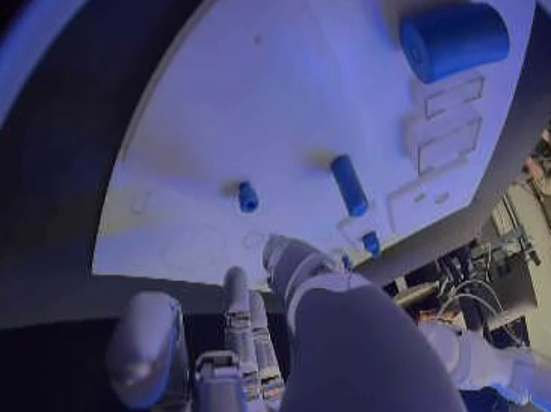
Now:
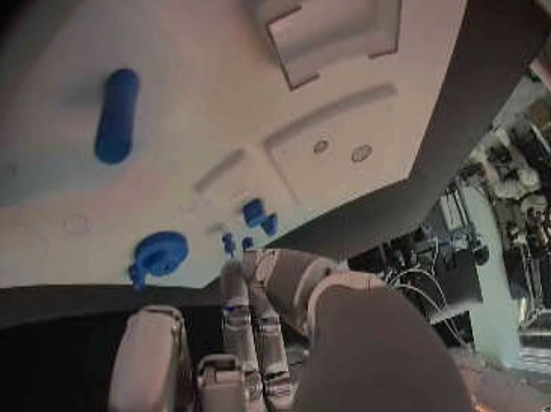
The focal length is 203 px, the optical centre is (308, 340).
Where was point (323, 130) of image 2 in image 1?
[424, 188]
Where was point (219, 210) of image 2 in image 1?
[346, 239]
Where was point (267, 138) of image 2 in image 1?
[390, 193]
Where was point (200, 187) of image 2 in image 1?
[341, 225]
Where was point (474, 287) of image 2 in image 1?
[529, 291]
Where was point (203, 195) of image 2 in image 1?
[341, 229]
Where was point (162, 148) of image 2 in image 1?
[333, 197]
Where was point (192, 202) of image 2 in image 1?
[331, 233]
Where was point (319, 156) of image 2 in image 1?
[417, 203]
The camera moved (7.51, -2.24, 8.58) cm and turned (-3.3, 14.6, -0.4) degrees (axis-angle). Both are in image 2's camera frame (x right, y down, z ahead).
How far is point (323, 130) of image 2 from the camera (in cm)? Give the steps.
In image 1: (424, 188)
Lens distortion: too large to triangulate
Depth by eye: about 12.9 cm
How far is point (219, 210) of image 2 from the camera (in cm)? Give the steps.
In image 1: (346, 239)
Lens distortion: too large to triangulate
Depth by eye: about 18.1 cm
